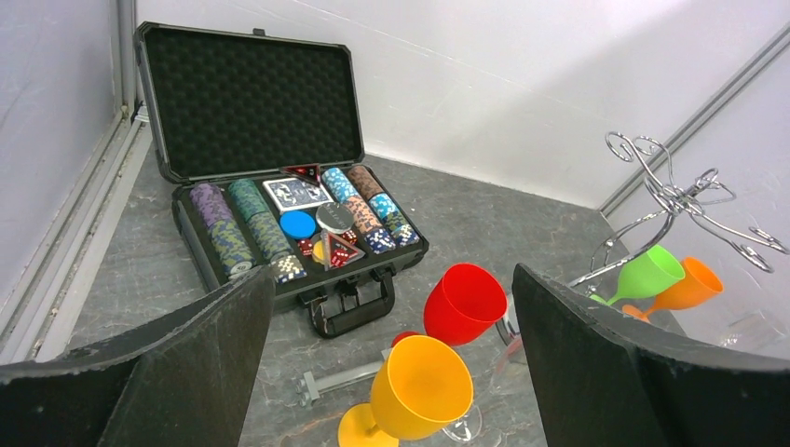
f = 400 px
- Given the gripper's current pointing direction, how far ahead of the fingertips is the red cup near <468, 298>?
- 0.167 m
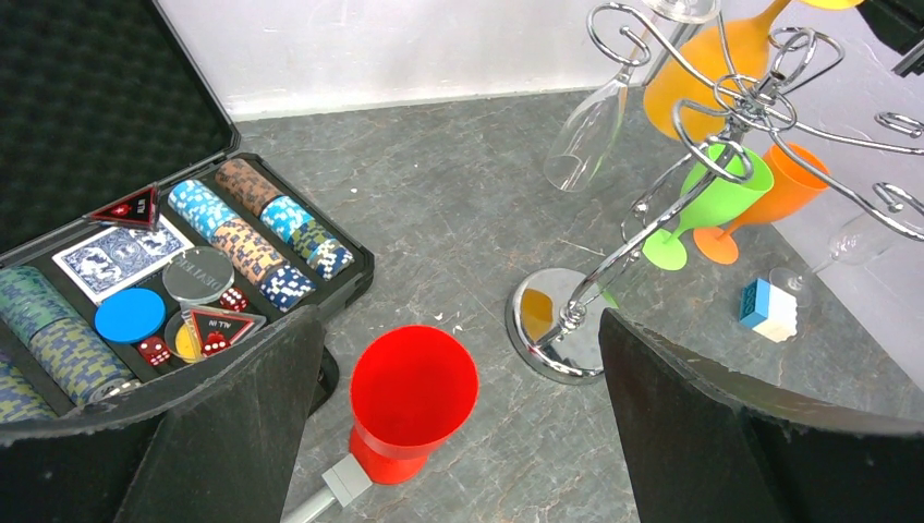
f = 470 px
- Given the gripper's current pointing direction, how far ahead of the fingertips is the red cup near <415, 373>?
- 0.079 m
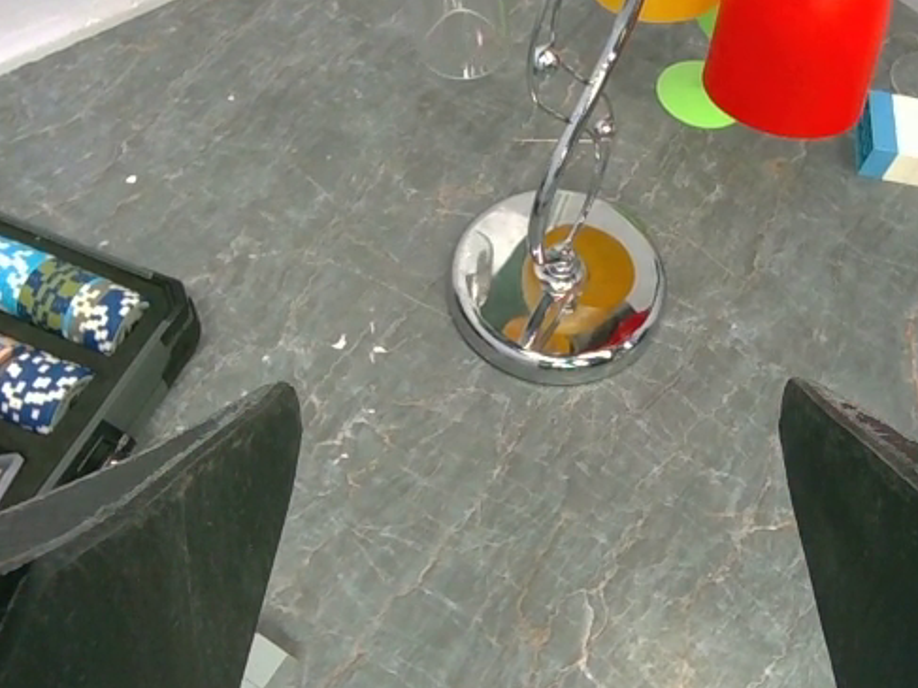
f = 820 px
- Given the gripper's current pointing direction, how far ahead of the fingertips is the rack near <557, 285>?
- 0.258 m
